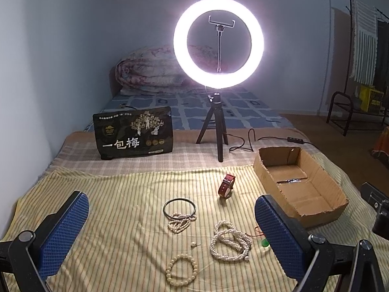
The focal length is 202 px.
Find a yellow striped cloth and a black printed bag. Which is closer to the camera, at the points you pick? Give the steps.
Yellow striped cloth: at (110, 258), depth ≈ 30.9 cm
Black printed bag: at (133, 136), depth ≈ 60.3 cm
Compare the depths: 30.9 < 60.3
Closer: yellow striped cloth
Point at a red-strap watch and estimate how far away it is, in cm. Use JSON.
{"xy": [227, 186], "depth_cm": 42.9}
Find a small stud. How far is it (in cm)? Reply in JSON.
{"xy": [195, 244], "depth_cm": 33.9}
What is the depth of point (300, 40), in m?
1.558
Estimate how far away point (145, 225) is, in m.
0.382
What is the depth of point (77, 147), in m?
0.663
